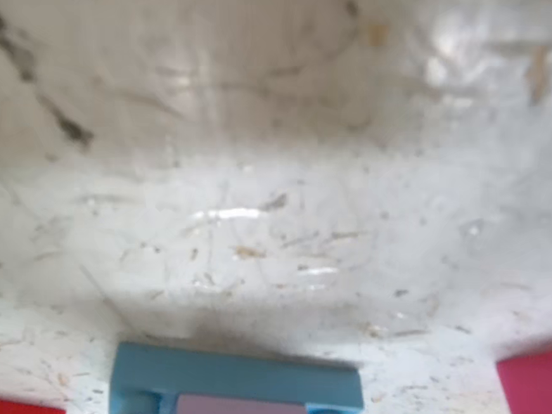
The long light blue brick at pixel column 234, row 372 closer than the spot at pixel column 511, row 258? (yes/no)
No.
